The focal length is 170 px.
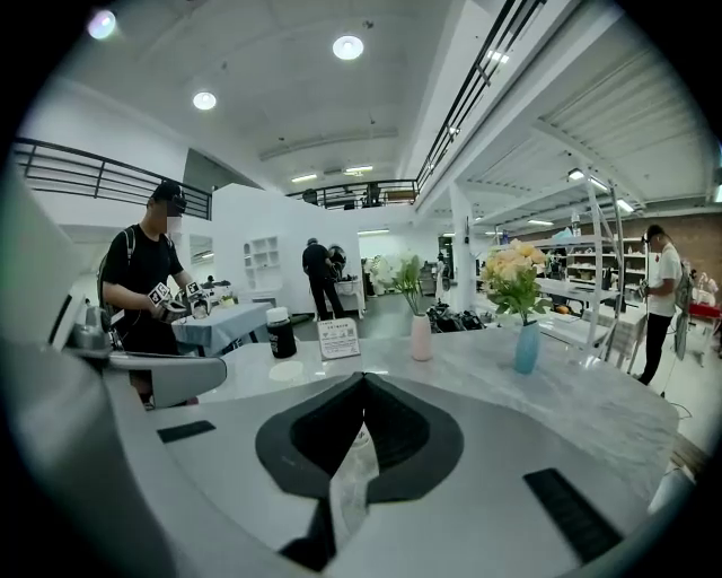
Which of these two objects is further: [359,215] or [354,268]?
[359,215]

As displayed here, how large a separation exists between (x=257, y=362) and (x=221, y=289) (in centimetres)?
324.3

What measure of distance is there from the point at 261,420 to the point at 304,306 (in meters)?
3.445

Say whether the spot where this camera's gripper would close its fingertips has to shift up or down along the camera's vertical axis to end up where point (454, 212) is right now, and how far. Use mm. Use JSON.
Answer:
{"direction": "up", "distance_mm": 1392}

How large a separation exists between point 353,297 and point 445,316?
5.683 feet

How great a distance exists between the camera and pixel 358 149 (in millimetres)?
4864

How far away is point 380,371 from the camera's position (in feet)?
1.336

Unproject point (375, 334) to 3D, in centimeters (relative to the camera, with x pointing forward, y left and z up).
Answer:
(246.0, -15.1, -63.7)

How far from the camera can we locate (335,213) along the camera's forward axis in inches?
136.14

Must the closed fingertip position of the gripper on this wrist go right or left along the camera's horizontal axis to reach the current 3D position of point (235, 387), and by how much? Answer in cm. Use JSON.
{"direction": "left", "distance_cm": 32.4}

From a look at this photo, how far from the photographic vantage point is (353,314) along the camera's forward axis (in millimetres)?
3481

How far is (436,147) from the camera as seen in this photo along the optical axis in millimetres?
3028

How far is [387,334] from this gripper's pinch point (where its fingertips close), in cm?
239.0

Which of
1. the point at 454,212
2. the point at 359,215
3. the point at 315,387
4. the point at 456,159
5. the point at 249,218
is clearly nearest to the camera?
the point at 315,387

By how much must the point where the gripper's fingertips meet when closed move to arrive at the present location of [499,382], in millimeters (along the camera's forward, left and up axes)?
(182, -300, -145)

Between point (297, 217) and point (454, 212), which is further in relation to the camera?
point (297, 217)

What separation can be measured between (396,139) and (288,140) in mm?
3559

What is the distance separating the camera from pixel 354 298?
3.368m

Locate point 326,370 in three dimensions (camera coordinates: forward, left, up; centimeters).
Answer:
(42.8, 10.3, -21.3)

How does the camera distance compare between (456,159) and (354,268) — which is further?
(354,268)

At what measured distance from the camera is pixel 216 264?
321.8 cm

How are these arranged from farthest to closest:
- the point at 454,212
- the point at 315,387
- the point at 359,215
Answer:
1. the point at 359,215
2. the point at 454,212
3. the point at 315,387

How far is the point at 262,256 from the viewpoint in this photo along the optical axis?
3307 mm

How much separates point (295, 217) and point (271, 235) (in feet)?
2.107

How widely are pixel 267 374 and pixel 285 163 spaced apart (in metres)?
7.033

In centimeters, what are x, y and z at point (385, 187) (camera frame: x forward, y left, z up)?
(465.9, -61.6, 312.7)

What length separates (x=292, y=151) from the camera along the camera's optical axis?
455.6cm
